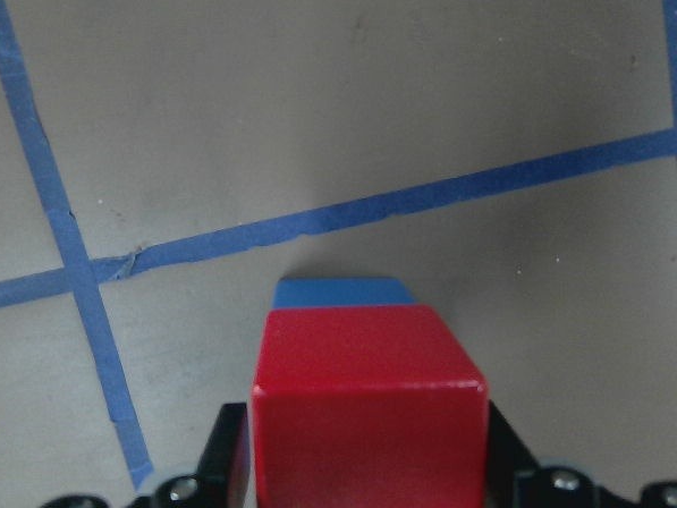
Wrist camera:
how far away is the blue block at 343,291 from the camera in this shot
19.0 cm
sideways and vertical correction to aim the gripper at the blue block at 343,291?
0.2 cm to the left, 3.4 cm up
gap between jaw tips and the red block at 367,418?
5.4 cm
